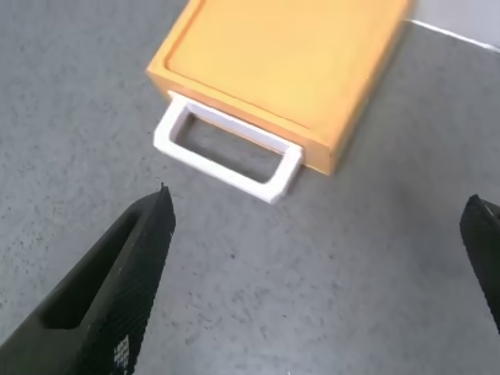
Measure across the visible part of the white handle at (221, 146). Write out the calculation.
True size ≈ 14.6 cm
Edge pixels: (161, 120), (292, 177)
Size in the image = √((292 − 161)² + (177 − 120)²) = 143 px
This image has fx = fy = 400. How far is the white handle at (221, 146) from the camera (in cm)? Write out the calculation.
Distance = focal length × true size / size in the image = 400 × 14.6 / 143 = 40.8 cm
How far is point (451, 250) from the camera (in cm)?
38.5
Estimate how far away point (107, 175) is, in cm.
44.0
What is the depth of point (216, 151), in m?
0.43
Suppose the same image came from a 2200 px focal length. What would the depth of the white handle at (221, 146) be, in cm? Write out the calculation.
Distance = focal length × true size / size in the image = 2200 × 14.6 / 143 = 224.6 cm
